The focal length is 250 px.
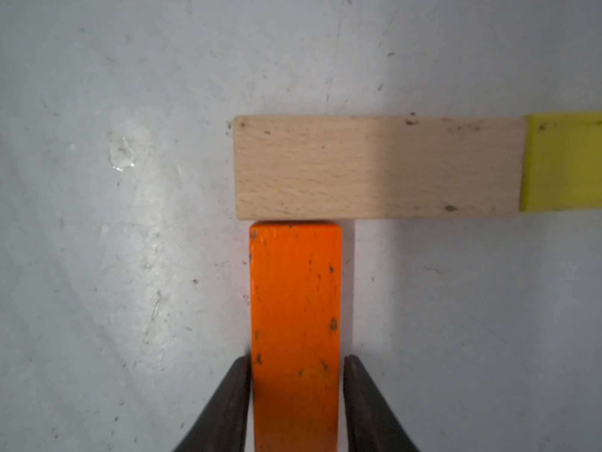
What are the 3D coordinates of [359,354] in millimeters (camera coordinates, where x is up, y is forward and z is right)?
(-46, 98, 22)

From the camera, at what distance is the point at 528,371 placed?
0.103 m

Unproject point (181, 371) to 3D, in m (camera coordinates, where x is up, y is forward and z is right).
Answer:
(-0.050, 0.094, -0.044)

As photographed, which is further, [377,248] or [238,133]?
[377,248]

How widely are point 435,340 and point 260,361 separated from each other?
0.220 ft

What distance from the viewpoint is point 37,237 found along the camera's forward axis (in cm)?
8.5

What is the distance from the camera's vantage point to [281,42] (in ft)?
0.271

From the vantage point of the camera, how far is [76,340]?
89 millimetres

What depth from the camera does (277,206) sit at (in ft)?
0.247

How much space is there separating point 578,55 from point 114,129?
16.0 cm

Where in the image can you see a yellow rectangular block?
[595, 161]

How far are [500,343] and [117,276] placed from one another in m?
0.145

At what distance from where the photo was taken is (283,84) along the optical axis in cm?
8.4

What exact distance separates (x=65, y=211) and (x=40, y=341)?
0.148ft

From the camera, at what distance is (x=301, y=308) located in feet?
0.259

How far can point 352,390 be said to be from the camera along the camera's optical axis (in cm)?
8.0

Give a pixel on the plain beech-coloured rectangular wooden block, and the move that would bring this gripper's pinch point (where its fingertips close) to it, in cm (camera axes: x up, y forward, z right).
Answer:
(375, 168), offset (6.6, -2.0, 2.3)

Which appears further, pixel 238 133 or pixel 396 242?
pixel 396 242
